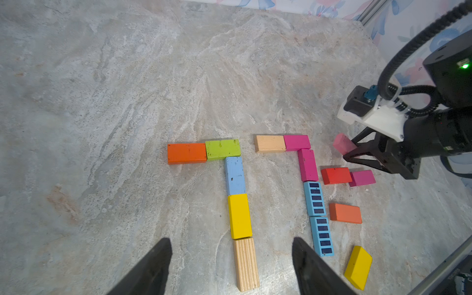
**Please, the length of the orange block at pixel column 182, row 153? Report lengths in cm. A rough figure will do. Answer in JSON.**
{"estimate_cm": 6}

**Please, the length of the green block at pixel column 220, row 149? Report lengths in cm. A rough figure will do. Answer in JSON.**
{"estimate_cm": 6}

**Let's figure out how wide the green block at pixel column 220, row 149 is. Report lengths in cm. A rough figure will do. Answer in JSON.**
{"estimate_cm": 3}

